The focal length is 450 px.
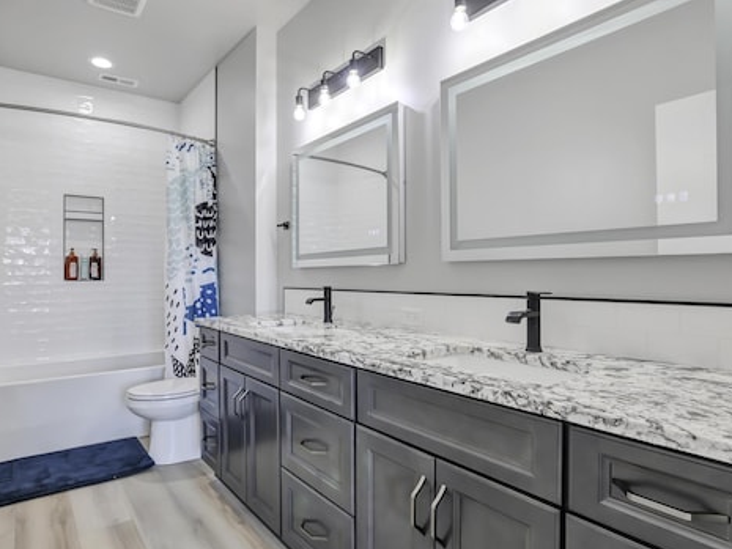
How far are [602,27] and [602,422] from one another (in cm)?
118

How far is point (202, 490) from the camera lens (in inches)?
90.5

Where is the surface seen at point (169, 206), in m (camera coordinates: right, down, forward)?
(-1.44, -0.49, 3.20)

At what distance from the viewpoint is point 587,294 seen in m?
1.43

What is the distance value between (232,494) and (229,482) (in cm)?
9

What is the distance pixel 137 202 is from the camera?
386 cm

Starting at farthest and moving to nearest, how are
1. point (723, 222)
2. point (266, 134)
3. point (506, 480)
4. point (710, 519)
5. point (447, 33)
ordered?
point (266, 134) → point (447, 33) → point (723, 222) → point (506, 480) → point (710, 519)

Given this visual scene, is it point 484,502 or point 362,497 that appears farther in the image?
point 362,497

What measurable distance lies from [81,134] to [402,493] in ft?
12.7

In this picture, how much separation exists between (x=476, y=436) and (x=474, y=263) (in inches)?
33.4

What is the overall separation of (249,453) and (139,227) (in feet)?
8.93

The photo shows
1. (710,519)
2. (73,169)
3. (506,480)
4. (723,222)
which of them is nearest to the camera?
(710,519)

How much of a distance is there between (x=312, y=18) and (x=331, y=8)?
19 cm

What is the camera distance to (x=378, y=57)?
2.15 meters

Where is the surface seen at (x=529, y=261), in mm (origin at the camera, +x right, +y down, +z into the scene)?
(554, -40, 1575)

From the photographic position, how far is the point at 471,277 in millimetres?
1760

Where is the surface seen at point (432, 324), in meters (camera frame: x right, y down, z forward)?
(0.27, 0.21, 1.89)

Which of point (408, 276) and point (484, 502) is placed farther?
point (408, 276)

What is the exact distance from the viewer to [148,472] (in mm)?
2489

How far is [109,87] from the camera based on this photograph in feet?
12.1

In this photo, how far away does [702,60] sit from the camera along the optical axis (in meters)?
1.21

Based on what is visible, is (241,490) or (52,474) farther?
(52,474)

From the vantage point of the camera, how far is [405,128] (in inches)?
79.7
